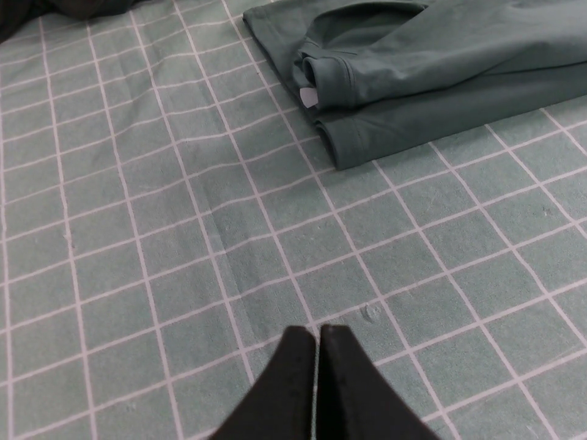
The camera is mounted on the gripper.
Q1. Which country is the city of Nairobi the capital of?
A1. Nairobi is the capital of Kenya.

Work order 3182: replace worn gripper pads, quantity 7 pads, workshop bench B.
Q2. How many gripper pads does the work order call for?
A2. The work order calls for 7 pads.

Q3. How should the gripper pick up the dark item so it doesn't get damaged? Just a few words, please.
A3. Pinch an edge and lift gently.

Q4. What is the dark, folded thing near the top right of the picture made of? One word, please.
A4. Fabric

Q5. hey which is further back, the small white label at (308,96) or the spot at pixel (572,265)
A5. small white label at (308,96)

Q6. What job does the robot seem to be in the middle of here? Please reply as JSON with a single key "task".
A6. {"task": "handling or folding a piece of fabric"}

